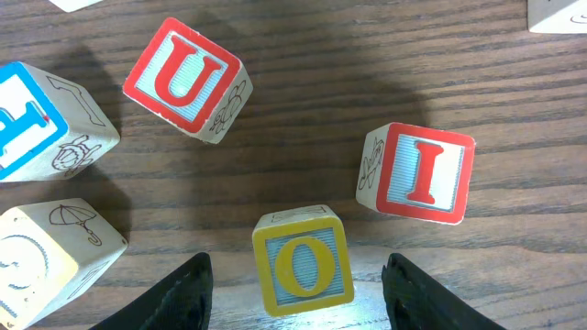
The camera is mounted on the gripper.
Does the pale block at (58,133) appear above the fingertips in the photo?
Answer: Yes.
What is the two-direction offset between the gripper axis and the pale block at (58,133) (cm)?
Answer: It's 7.6 centimeters to the left and 3.9 centimeters up.
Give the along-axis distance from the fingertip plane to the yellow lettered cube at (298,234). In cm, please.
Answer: Roughly 0.5 centimeters ahead of the tips.
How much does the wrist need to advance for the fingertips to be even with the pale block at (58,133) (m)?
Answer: Still 0.019 meters.
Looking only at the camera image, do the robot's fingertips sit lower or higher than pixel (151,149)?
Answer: In the camera image, the robot's fingertips appear lower than pixel (151,149).
